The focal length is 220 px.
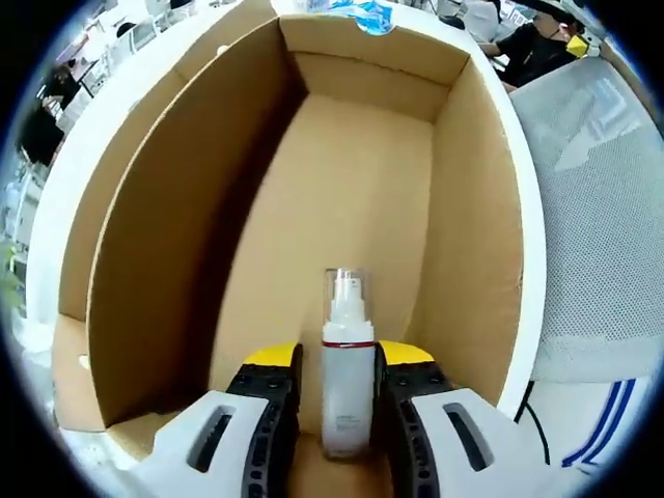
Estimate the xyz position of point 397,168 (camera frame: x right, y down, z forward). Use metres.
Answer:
(0.046, -0.062, 0.161)

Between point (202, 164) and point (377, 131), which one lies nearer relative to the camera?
point (202, 164)

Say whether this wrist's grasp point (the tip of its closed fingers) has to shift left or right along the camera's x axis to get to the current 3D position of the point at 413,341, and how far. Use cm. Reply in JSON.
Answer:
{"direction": "right", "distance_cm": 4.9}

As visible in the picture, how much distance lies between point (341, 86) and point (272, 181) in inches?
4.37

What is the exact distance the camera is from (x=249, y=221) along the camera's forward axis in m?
0.14

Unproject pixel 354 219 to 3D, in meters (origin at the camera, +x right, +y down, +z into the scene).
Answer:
(0.010, -0.019, 0.149)

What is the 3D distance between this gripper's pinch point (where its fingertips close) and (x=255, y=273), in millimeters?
63

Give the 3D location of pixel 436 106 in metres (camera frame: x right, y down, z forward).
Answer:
(0.087, -0.127, 0.154)

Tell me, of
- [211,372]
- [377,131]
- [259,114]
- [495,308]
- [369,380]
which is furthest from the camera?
[377,131]

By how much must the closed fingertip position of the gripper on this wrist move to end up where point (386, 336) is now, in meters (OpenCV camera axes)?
(0.033, 0.008, 0.009)

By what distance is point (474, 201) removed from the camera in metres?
0.09

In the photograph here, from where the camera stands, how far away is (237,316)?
12.8 cm

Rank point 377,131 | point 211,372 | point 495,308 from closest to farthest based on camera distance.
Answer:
point 495,308 < point 211,372 < point 377,131

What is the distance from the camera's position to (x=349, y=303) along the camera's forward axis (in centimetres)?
10.6

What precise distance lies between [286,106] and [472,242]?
0.611 feet

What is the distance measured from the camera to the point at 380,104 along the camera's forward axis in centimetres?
17.2

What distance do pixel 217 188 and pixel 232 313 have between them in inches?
3.26

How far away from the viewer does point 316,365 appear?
0.13 m

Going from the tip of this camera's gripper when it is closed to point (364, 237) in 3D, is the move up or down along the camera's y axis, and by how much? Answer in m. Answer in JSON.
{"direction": "up", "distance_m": 0.057}

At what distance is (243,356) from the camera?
0.12 m

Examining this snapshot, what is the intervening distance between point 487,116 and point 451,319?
0.354 ft

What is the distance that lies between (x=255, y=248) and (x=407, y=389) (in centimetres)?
12.1

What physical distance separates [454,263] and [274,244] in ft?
0.36

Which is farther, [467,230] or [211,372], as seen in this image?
[211,372]

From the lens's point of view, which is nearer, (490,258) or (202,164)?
(490,258)

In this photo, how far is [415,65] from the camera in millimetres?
120

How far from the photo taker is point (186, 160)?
0.09m
